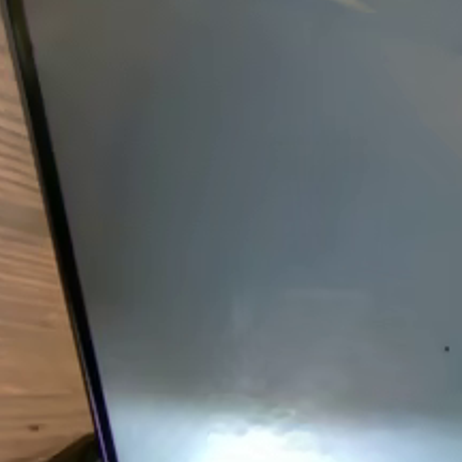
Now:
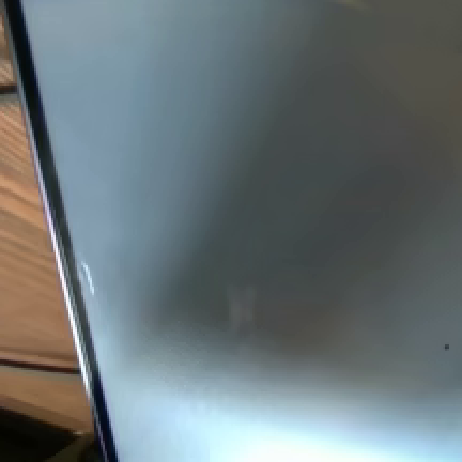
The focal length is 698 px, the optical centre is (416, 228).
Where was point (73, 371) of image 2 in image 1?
out of view
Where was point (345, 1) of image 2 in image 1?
moved
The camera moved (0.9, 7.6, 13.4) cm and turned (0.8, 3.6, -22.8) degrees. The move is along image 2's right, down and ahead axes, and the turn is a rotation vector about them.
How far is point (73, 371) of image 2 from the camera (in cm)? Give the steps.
In image 1: out of view, so can't triangulate
Depth ≈ 32.2 cm
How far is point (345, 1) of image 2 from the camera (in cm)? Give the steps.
In image 1: it moved, so can't triangulate
Depth ≈ 6.0 cm
